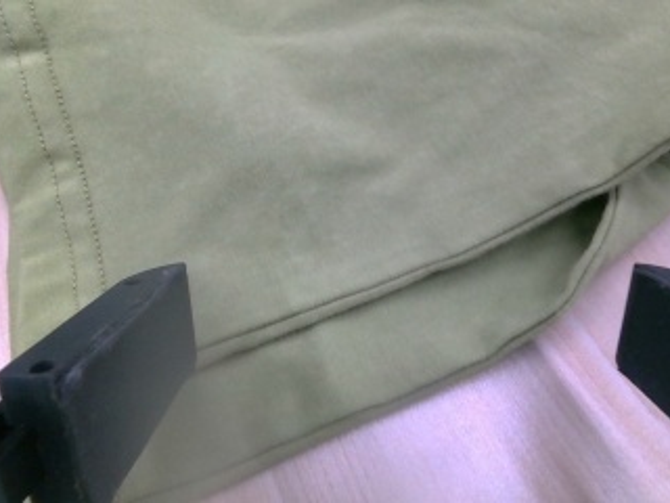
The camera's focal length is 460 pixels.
The distance from the camera to pixel 587,118 exceeds that to pixel 524,401 by 2 cm.
The range from the camera to pixel 583,63 is 13 cm.
Seen from the camera, pixel 610,363 lies at a depth of 11 cm.
In camera coordinates, pixel 436,325 has a depth of 12 cm.
Between pixel 436,325 and pixel 225,355, the distance is 5 cm.
Pixel 225,355 appears at a camera distance of 11 cm.
